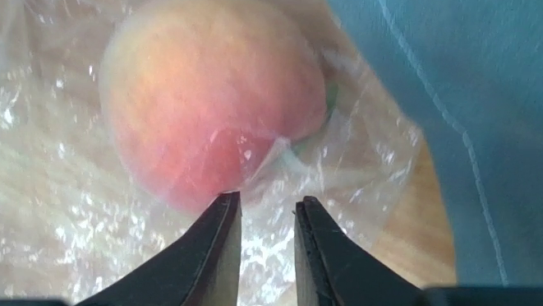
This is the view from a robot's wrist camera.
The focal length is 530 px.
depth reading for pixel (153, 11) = 8.4 inches
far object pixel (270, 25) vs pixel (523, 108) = pixel (270, 25)
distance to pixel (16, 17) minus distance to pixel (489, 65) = 4.9 inches
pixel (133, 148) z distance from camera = 8.8 inches
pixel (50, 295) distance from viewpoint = 10.1 inches
